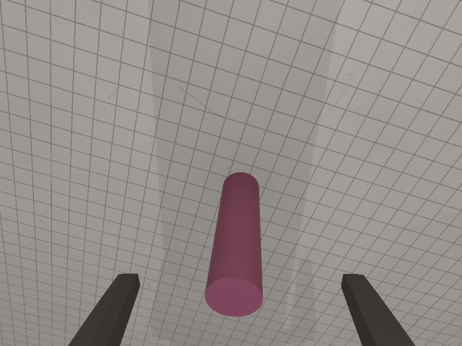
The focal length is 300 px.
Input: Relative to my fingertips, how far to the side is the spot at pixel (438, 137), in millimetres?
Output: right: 102 mm
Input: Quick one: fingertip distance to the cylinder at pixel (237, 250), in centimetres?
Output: 1.3 cm
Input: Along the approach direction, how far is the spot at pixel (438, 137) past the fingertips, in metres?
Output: 0.060 m
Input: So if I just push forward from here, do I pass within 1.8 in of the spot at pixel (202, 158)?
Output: yes
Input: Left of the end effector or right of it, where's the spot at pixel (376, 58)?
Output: right
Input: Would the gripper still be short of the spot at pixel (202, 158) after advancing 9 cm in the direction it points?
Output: no
